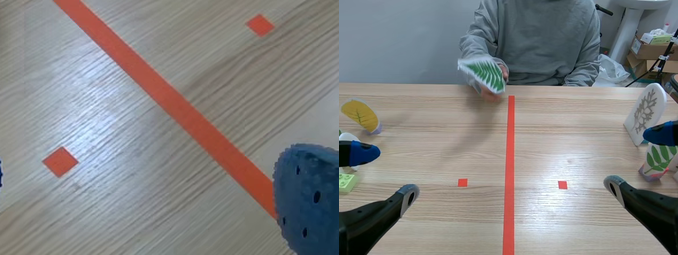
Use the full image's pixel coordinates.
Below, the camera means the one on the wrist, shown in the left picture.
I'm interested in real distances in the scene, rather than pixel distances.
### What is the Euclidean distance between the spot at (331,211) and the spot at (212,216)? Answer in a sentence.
I get 22.3cm.

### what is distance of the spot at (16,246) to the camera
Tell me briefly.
About 29.8cm.

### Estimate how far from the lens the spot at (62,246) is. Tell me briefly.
30.2cm.

